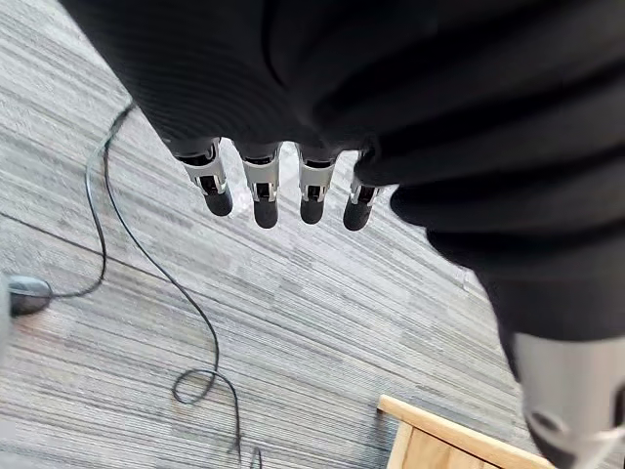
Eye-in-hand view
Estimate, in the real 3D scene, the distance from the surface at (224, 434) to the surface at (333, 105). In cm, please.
roughly 73.0 centimeters

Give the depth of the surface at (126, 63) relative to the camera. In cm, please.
roughly 6.8 centimeters

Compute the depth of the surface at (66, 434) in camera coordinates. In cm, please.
roughly 50.3 centimeters

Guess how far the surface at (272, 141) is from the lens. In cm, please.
roughly 10.1 centimeters

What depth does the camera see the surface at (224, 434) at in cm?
roughly 62.2 centimeters

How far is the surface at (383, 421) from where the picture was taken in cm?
roughly 80.1 centimeters

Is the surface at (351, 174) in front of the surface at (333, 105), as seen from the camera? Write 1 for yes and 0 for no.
0

